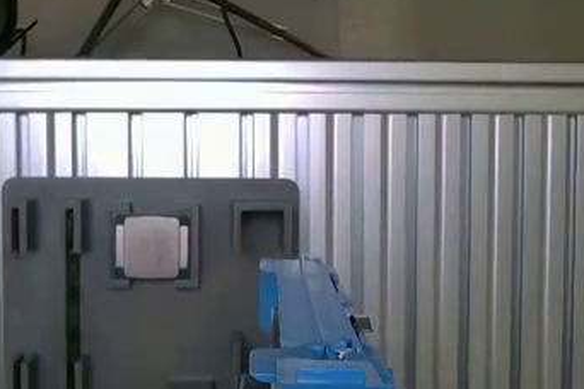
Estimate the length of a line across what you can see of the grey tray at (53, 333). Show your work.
Physical size: about 17.5 cm
Edge pixels: (4, 330), (256, 330)
Size in pixels = 256 - 4 = 252 px
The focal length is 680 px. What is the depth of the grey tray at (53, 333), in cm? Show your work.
Distance = focal length * physical size / size in pixels = 680 * 17.5 / 252 = 47.2 cm
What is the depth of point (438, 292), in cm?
49.8
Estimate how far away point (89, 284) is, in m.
0.467
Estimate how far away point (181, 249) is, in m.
0.462
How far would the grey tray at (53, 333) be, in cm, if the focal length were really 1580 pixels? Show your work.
Distance = focal length * physical size / size in pixels = 1580 * 17.5 / 252 = 109.7 cm
